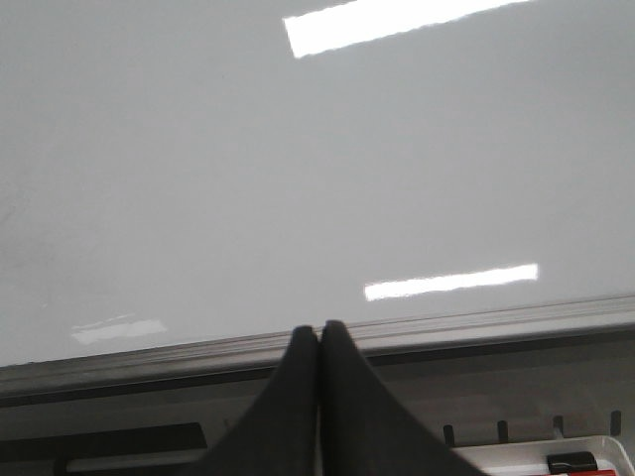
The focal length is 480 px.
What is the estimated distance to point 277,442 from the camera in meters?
0.068

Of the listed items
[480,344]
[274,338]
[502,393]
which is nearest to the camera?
[480,344]

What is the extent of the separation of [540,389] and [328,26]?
29.9cm

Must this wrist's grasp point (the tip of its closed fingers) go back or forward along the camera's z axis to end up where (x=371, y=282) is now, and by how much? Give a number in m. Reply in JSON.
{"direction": "forward", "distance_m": 0.196}

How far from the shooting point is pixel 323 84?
0.339 metres

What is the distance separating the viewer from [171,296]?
337 millimetres

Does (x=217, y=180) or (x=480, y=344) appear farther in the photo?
(x=217, y=180)

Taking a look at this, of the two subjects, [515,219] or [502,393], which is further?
[502,393]

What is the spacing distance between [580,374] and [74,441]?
39.8 cm

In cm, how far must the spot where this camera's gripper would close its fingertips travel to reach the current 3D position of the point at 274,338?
20.8

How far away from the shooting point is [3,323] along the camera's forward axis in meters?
0.360

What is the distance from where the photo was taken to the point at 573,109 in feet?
1.002

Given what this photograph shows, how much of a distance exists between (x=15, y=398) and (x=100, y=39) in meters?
0.275

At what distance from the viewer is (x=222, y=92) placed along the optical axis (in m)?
0.354

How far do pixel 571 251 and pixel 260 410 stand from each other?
270 millimetres

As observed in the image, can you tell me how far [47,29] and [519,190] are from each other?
38.4cm

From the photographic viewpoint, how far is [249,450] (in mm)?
66

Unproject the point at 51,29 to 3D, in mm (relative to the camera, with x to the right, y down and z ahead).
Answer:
(-219, -161, 397)

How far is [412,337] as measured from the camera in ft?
0.988

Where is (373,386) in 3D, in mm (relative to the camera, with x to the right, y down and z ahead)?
(9, 27, 84)

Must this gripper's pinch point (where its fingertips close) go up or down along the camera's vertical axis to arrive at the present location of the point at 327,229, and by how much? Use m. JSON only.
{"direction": "up", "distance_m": 0.030}

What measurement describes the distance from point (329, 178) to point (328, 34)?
104mm

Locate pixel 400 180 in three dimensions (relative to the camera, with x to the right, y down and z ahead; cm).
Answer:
(5.2, -3.1, 31.9)

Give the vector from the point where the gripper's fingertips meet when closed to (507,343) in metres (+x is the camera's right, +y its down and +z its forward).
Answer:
(0.110, 0.037, 0.173)

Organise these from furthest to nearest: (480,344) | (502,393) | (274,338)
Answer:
1. (502,393)
2. (274,338)
3. (480,344)

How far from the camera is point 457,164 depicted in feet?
1.029

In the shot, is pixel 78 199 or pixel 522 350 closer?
pixel 522 350
